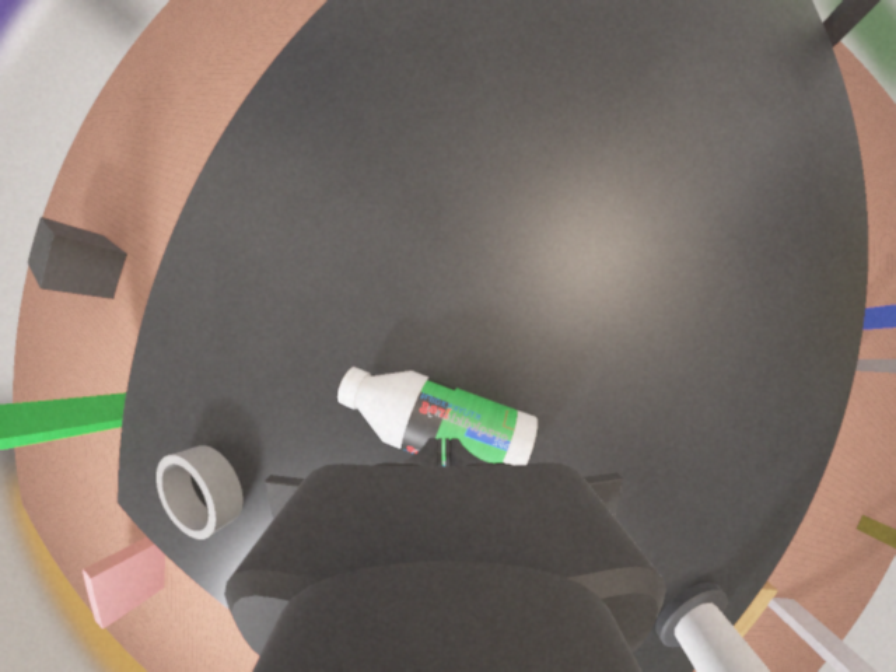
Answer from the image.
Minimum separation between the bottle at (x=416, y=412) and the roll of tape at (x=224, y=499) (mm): 172 mm
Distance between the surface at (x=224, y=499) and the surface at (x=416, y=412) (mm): 235 mm
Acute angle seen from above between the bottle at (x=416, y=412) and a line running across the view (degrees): 20°
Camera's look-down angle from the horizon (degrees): 84°
